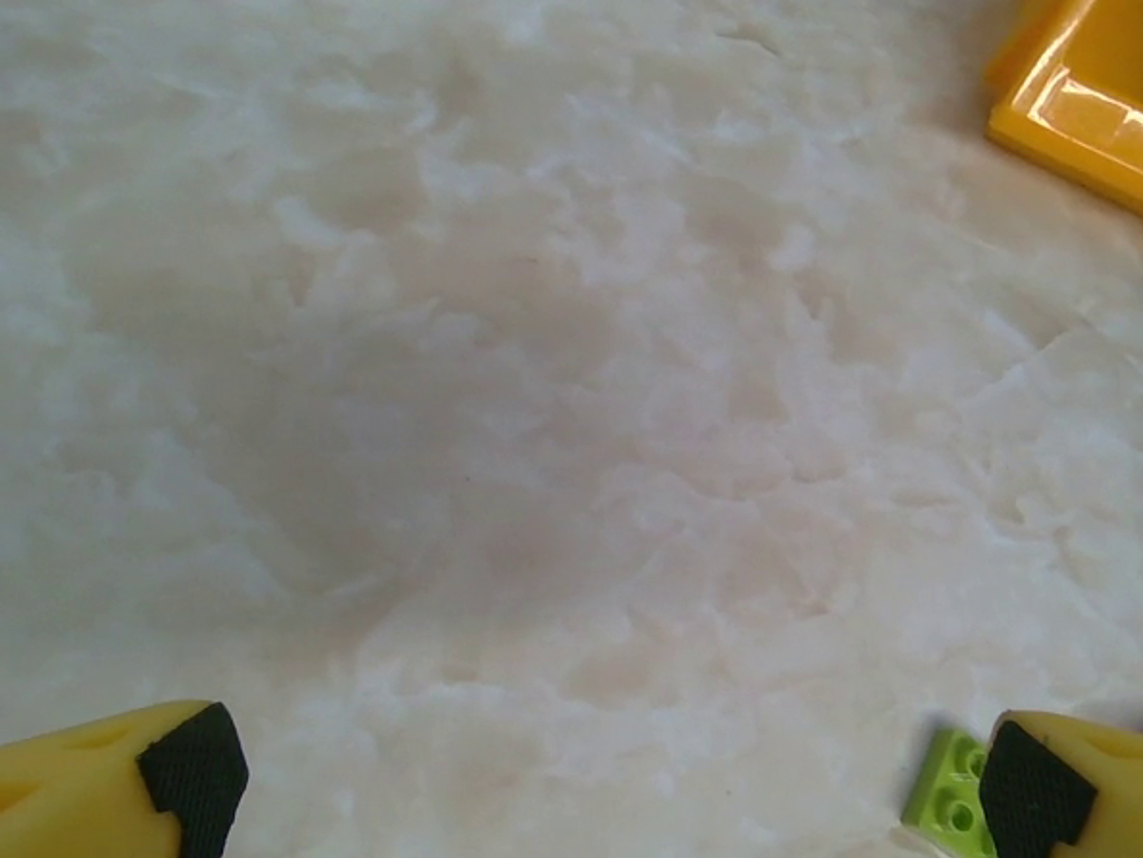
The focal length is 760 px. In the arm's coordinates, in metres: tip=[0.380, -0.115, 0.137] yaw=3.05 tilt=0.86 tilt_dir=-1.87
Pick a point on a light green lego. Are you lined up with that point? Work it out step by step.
Light green lego: pixel (943, 808)
Spot straight below the gripper: (498, 758)
Error right in the picture ≈ 0.127 m
Error up in the picture ≈ -0.012 m
Picture right, in the arm's axes = (cos(yaw), sin(yaw)) = (cos(3.05), sin(3.05)) = (-0.996, 0.091)
Picture up, in the arm's axes = (-sin(yaw), cos(yaw)) = (-0.091, -0.996)
Move = error right * picture right + error up * picture up = 0.127 * (-0.996, 0.091) + (-0.012) * (-0.091, -0.996) = (-0.125, 0.024) m
Target = tip + move = (0.380, -0.115) + (-0.125, 0.024) = (0.255, -0.091) m
Distance to move = sqrt((-0.125)^2 + 0.024^2) = 0.127 m
Lined up (within 0.02 m)? 0.127 >= 0.02, so no
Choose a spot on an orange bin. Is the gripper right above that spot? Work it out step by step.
Orange bin: pixel (1122, 116)
Spot straight below the gripper: (498, 758)
Error right in the picture ≈ 0.221 m
Error up in the picture ≈ 0.233 m
Picture right, in the arm's axes = (cos(yaw), sin(yaw)) = (cos(3.05), sin(3.05)) = (-0.996, 0.091)
Picture up, in the arm's axes = (-sin(yaw), cos(yaw)) = (-0.091, -0.996)
Move = error right * picture right + error up * picture up = 0.221 * (-0.996, 0.091) + 0.233 * (-0.091, -0.996) = (-0.241, -0.212) m
Target = tip + move = (0.380, -0.115) + (-0.241, -0.212) = (0.139, -0.327) m
Distance to move = sqrt((-0.241)^2 + (-0.212)^2) = 0.321 m
Lined up (within 0.02 m)? 0.321 >= 0.02, so no
